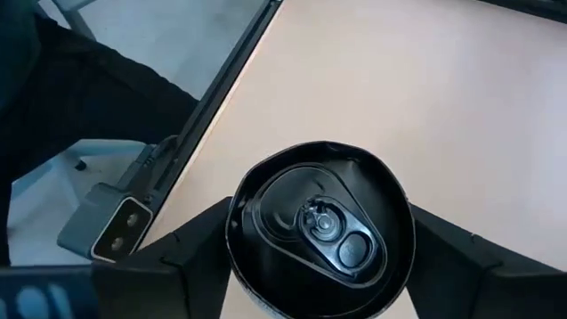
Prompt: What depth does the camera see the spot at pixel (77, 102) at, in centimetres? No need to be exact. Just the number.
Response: 45

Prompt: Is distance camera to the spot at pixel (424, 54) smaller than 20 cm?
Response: no

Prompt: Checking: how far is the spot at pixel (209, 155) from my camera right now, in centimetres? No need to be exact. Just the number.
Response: 28

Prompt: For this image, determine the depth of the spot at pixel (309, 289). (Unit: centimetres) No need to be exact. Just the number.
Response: 8

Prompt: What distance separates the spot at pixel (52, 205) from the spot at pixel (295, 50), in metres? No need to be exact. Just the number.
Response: 0.87

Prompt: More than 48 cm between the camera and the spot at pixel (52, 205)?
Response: yes

